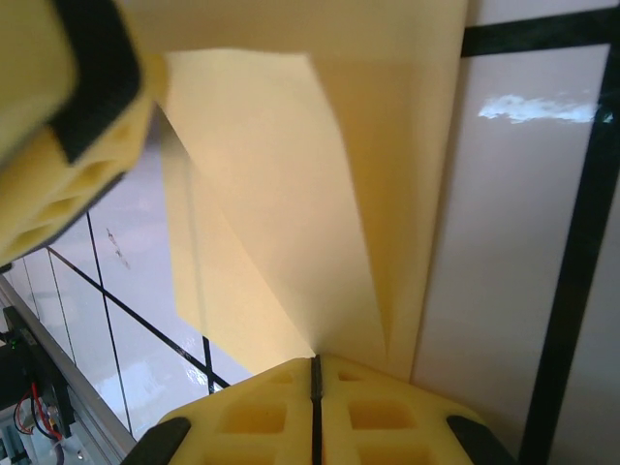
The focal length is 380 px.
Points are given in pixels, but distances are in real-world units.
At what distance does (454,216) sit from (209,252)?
0.08 meters

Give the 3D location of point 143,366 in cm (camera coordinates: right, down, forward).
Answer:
(-8.2, 6.4, 18.7)

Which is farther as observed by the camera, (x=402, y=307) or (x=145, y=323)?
(x=145, y=323)

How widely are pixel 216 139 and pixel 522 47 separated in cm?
7.0

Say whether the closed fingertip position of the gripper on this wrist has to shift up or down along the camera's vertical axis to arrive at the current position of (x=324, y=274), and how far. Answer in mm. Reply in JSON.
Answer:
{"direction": "up", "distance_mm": 26}

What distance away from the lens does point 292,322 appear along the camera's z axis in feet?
0.32

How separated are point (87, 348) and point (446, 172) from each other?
0.903ft

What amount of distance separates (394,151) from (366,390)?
0.04 m

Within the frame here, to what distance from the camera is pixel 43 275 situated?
0.985 ft

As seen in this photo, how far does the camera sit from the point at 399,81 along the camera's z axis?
6.2cm

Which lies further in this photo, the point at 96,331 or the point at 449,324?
the point at 96,331

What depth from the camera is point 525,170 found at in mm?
54

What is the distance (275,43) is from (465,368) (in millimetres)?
73

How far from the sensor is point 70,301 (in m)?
0.26

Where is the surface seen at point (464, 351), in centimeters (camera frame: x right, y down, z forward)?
(2.7, 2.0, 6.8)

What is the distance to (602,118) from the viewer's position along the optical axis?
47mm

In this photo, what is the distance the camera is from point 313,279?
0.289 feet

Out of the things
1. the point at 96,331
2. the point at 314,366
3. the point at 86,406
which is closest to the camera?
the point at 314,366

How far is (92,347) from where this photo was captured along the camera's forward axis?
0.25 metres

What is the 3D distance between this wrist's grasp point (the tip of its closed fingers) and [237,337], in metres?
0.04

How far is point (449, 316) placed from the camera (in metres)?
0.07

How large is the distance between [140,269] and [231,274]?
0.221 feet

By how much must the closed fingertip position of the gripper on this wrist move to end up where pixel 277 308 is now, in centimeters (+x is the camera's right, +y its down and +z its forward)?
(-1.0, -1.6, 0.7)

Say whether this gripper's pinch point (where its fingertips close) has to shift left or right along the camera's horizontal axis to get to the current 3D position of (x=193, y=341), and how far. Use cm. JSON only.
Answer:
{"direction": "left", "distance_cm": 4.5}

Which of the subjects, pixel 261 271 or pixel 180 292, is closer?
pixel 261 271

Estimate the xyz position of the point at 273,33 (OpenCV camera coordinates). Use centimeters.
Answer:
(-0.7, -4.1, 7.7)

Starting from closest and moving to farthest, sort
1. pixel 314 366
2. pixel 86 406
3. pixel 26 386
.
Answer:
pixel 314 366 < pixel 86 406 < pixel 26 386
